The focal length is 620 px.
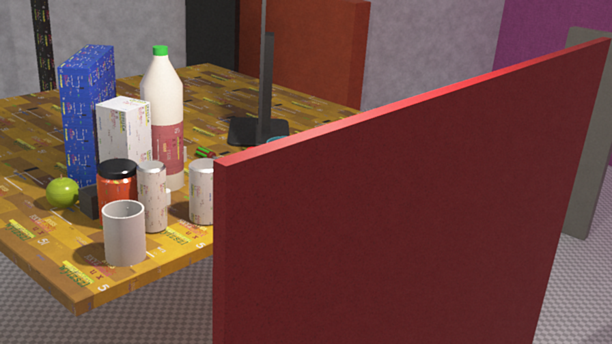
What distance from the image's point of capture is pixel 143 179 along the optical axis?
113.8 centimetres

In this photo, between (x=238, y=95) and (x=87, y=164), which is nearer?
(x=87, y=164)

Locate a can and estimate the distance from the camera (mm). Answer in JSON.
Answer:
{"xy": [201, 191], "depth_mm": 1193}

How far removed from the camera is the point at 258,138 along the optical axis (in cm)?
141.2

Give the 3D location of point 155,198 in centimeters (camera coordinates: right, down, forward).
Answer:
(-28.2, 4.9, 115.5)

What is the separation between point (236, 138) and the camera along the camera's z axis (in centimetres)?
165.6

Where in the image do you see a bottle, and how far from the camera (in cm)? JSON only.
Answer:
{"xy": [165, 115], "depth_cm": 128.6}

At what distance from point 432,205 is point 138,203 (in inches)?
20.13

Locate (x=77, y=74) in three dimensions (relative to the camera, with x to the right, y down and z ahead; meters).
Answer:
(-0.444, -0.191, 1.199)

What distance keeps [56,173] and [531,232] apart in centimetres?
110.7

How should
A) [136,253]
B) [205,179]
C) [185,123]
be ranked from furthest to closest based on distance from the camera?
1. [185,123]
2. [205,179]
3. [136,253]

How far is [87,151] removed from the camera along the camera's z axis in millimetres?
1264

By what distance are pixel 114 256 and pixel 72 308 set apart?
0.12 m

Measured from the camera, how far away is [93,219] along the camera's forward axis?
1.22 meters

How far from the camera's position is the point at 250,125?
1.76 m

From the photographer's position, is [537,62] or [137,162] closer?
[537,62]

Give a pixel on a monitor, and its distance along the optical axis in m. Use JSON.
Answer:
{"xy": [248, 125], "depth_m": 1.757}

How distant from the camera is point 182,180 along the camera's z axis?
138.1 centimetres

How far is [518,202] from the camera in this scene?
1.31m

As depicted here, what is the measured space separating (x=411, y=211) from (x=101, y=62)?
0.74 metres
